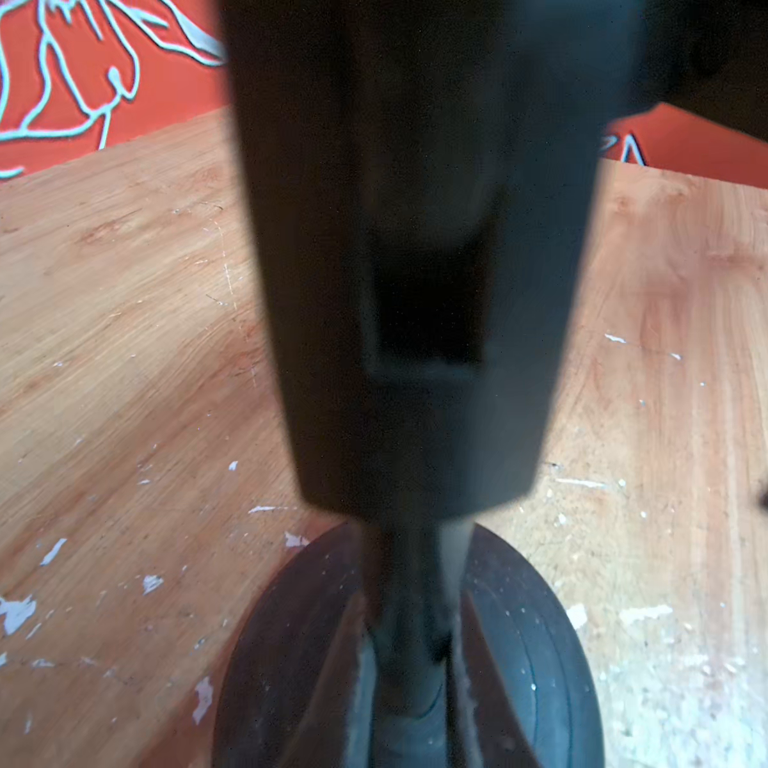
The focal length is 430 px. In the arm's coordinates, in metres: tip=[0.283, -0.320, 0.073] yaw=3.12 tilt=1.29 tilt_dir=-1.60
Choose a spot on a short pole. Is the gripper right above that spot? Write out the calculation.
Short pole: at (411, 584)
Where the gripper would land: (410, 692)
Gap right in the image ≈ 0.000 m
Gap up in the image ≈ -0.010 m, after correcting for the viewing angle (in raw pixels, the point is above the landing spot)
Image right, in the arm's axes = (cos(yaw), sin(yaw)) = (cos(3.12), sin(3.12)) = (-1.000, 0.022)
Image up, in the arm's axes = (-sin(yaw), cos(yaw)) = (-0.022, -1.000)
Move = gap right × image right + gap up × image up = 0.000 × (-1.000, 0.022) + (-0.010) × (-0.022, -1.000) = (0.000, 0.010) m
New position = tip + move = (0.283, -0.320) + (0.000, 0.010) = (0.283, -0.310) m
Distance to move = √(0.000² + 0.010²) = 0.010 m
Lined up (within 0.02 m)? 0.010 < 0.02, so yes
